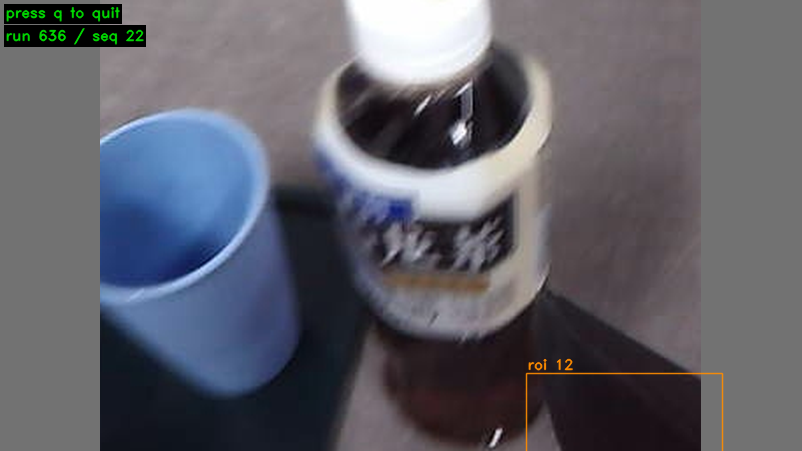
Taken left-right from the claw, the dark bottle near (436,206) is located 4cm to the right.
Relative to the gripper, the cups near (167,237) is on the left.
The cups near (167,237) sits 34cm from the camera.
